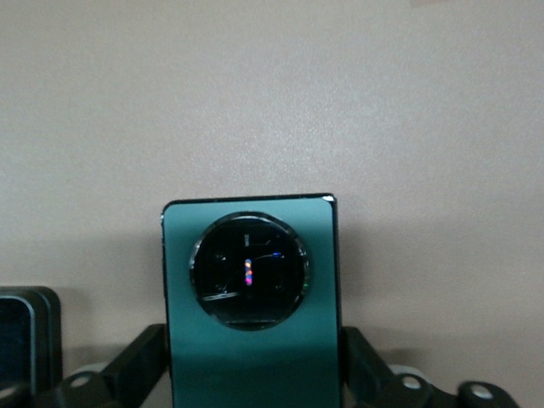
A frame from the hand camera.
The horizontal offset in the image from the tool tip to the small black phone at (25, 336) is 0.09 metres left.
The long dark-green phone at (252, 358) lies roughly 0.04 metres from the fingertips.
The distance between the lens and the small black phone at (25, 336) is 0.13 metres.
